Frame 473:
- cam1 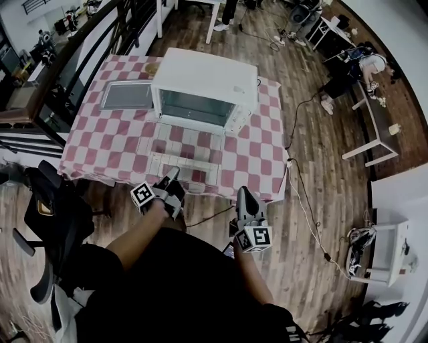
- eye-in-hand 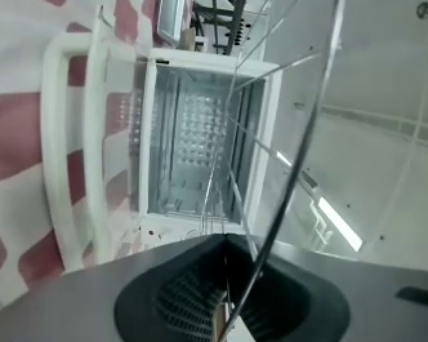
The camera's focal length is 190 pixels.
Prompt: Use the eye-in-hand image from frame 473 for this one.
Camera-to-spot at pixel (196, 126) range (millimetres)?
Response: 602 millimeters

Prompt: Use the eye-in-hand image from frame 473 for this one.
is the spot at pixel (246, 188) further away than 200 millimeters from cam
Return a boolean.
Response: true

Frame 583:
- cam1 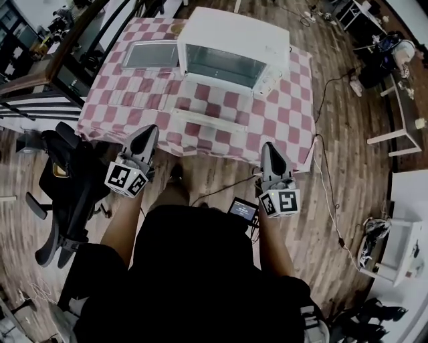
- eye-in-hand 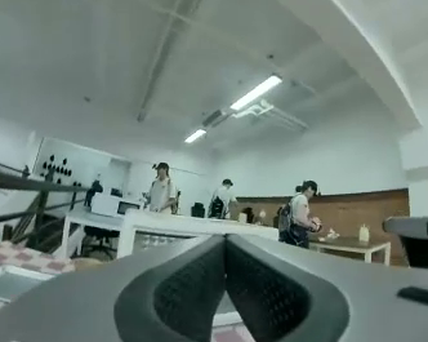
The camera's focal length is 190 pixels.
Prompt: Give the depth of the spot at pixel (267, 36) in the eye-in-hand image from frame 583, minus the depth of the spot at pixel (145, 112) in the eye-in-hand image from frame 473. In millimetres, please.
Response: 1960 millimeters

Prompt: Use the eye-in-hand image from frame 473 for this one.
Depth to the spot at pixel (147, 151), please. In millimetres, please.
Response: 384 millimeters

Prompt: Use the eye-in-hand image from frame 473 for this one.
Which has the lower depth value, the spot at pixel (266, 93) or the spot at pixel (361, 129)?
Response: the spot at pixel (266, 93)

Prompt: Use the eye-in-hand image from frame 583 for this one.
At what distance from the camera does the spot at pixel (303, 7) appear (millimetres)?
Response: 786 millimeters

